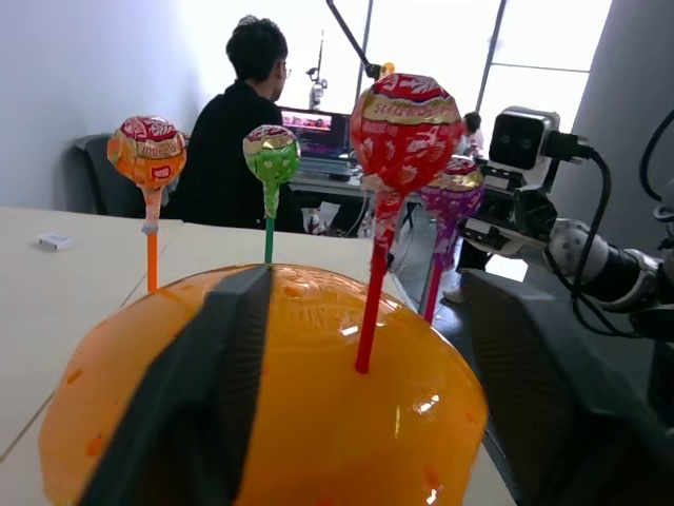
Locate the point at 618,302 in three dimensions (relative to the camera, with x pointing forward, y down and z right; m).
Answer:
(0.418, 0.048, 0.289)

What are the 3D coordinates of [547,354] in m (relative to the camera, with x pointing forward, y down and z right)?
(0.069, 0.017, 0.035)

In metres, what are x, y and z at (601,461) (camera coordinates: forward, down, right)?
(0.067, 0.034, 0.044)

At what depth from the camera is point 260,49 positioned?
3.673ft

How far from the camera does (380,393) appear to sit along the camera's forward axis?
118 millimetres

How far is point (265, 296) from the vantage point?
0.094 meters

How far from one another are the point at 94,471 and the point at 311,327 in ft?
0.266

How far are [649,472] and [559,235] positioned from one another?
37.0cm

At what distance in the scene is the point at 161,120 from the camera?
0.210 m

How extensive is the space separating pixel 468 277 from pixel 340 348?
1.78 inches

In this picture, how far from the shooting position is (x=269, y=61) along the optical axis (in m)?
1.140

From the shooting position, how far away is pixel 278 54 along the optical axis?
1.147 meters

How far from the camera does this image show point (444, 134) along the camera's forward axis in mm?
109

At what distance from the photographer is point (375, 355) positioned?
0.421ft

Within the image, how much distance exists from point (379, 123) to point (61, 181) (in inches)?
43.87

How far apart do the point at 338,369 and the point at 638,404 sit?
73 mm

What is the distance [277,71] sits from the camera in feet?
3.843

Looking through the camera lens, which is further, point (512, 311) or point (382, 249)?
point (382, 249)

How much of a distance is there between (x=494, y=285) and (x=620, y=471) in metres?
0.040
